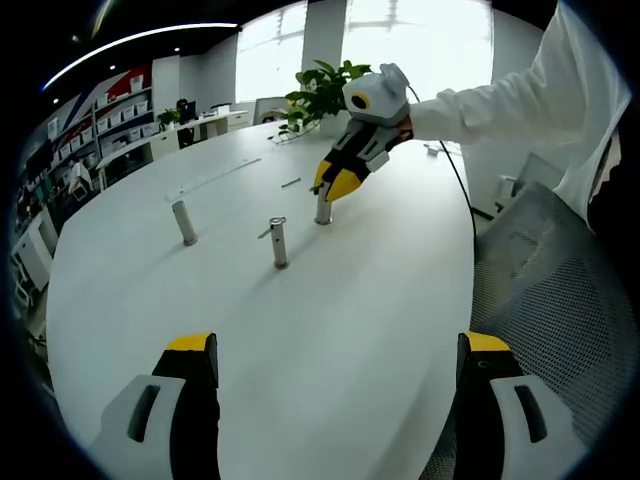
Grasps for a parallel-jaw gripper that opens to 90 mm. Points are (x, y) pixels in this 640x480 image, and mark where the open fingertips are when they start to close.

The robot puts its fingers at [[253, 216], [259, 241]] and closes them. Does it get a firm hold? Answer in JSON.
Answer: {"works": false, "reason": "finger_hits_object"}

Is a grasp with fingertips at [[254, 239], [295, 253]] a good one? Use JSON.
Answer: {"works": true}

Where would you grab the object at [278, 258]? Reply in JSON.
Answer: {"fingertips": [[256, 258], [294, 231]]}

